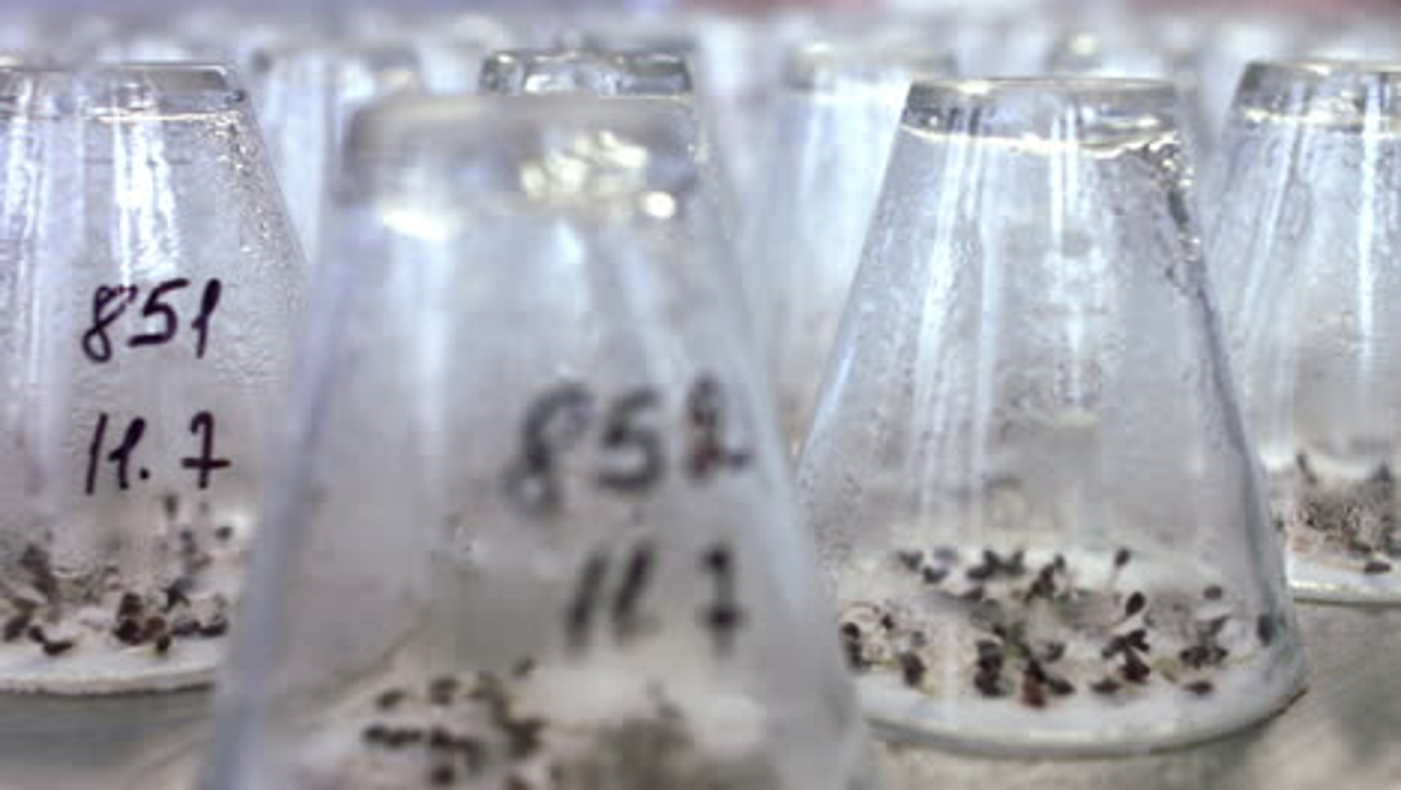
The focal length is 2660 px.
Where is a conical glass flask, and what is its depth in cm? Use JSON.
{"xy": [1046, 438], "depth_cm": 39.5}
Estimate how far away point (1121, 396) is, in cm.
39.6
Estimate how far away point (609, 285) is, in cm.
32.0
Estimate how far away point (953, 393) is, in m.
0.40
